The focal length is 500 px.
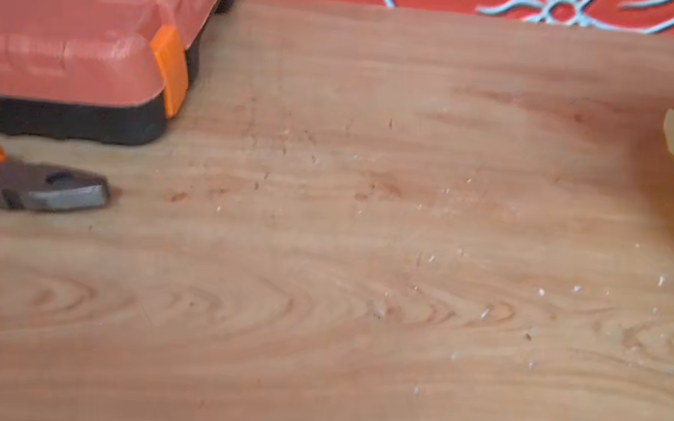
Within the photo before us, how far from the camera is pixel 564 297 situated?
0.755 ft

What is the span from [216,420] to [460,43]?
0.350 metres

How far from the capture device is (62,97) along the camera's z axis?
0.873ft

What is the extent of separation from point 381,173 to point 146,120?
5.30 inches

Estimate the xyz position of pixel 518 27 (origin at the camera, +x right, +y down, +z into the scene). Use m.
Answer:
(0.162, -0.150, 0.456)

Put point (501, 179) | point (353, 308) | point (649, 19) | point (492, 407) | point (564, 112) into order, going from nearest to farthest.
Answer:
1. point (492, 407)
2. point (353, 308)
3. point (501, 179)
4. point (564, 112)
5. point (649, 19)

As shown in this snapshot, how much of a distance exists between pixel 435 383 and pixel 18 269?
18.9 centimetres

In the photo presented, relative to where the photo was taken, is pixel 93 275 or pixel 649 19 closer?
pixel 93 275

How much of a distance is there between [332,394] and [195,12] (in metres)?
0.243

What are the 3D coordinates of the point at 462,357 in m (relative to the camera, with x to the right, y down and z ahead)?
(0.053, 0.058, 0.203)

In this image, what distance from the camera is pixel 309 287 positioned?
0.744 ft

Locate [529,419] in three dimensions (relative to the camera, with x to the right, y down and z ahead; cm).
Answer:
(7.5, 7.6, 18.4)

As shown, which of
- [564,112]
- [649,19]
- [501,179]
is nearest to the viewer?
[501,179]

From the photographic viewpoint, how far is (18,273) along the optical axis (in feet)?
0.730

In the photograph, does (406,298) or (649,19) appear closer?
(406,298)

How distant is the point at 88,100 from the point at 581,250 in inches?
10.49

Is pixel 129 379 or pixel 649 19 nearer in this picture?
pixel 129 379

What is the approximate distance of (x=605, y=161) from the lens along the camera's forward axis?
31.3cm

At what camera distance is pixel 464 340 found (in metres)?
0.209

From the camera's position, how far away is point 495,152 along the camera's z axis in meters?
0.314

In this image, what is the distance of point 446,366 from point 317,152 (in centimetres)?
14.9

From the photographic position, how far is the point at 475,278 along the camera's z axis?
0.773 feet

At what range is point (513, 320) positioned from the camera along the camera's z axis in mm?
219
